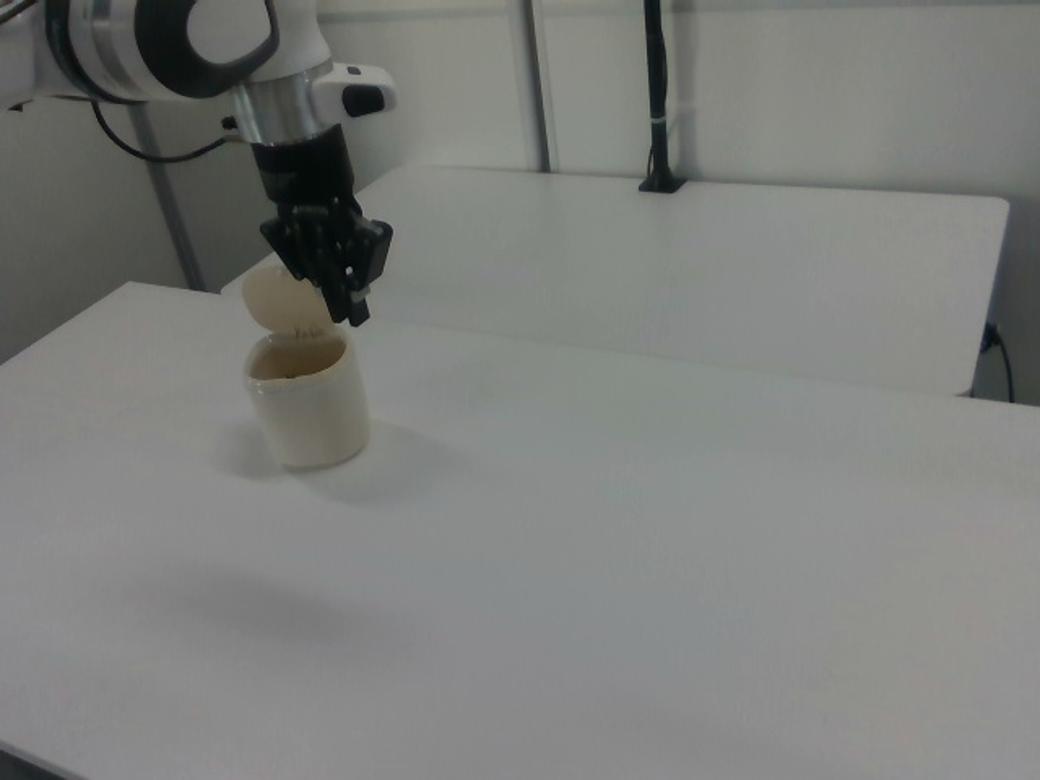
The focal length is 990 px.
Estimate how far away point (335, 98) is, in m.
0.767
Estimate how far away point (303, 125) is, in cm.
76.4
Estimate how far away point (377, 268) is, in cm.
85.6
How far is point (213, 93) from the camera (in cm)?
69.1
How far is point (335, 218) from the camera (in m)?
0.822
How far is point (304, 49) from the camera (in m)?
0.747
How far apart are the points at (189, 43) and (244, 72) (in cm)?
5.6
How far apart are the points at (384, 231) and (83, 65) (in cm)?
25.2
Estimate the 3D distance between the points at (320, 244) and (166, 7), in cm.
24.2
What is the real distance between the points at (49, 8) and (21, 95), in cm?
6.2
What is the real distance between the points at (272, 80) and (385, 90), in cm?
8.8
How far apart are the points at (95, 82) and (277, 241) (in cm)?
21.5
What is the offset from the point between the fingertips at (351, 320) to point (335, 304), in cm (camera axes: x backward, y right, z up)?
0.8, -1.3, 1.4
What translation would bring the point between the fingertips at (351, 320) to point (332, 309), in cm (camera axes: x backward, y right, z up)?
1.1, -1.6, 0.9
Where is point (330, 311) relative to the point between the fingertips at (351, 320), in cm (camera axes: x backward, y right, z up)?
0.9, -1.8, 0.8
